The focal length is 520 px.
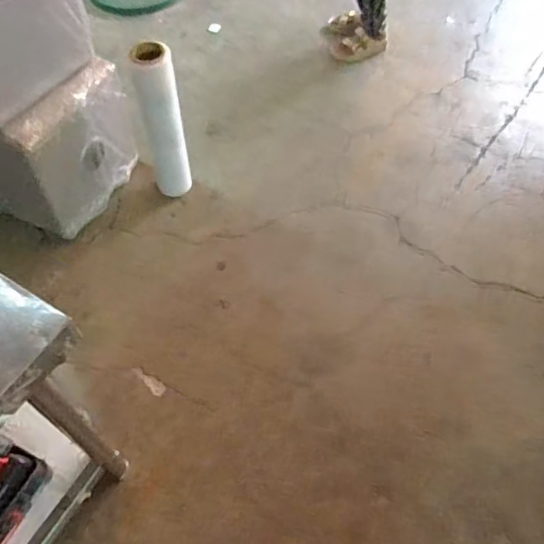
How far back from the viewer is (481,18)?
7.804ft

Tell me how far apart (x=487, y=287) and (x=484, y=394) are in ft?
1.155

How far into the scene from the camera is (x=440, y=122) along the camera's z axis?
1973 mm

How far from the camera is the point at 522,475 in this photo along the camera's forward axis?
4.323ft

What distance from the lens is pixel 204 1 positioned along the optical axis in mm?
2388

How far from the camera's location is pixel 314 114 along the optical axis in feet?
6.503

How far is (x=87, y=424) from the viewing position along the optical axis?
3.202 ft

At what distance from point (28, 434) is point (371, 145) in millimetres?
1391

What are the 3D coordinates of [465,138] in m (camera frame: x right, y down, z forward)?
(0.712, -0.493, 1.933)

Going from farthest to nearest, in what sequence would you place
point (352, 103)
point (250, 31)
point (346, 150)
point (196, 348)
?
point (250, 31)
point (352, 103)
point (346, 150)
point (196, 348)

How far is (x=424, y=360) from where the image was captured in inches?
57.13

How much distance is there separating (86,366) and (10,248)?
1.603 ft

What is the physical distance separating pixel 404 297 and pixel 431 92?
99.5 cm

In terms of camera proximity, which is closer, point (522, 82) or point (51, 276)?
point (51, 276)

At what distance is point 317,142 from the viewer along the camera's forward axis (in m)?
1.878

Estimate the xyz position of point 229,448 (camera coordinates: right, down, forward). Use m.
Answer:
(-0.106, 0.438, 1.304)

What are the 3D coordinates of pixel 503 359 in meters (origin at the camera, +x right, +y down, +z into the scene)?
(0.636, 0.240, 1.440)

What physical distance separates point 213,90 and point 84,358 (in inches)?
46.08

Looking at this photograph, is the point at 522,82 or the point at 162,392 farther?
the point at 522,82

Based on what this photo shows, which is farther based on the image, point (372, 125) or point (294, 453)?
point (372, 125)

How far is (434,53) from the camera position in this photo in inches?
86.05

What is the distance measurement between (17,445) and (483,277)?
133.9 cm

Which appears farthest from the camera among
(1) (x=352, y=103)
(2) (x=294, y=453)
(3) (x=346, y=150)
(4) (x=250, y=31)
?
(4) (x=250, y=31)
